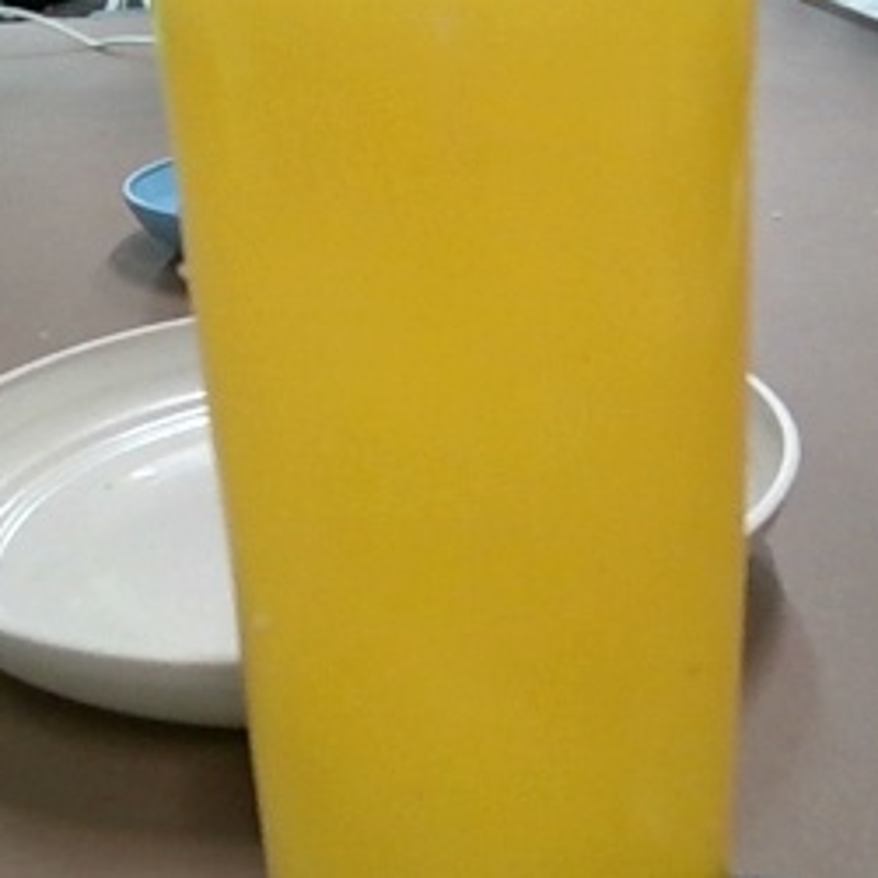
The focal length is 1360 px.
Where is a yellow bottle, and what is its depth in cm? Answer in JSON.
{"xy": [459, 68], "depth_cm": 8.7}
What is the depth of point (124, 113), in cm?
93.5
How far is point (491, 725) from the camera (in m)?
0.106
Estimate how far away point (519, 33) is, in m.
0.086
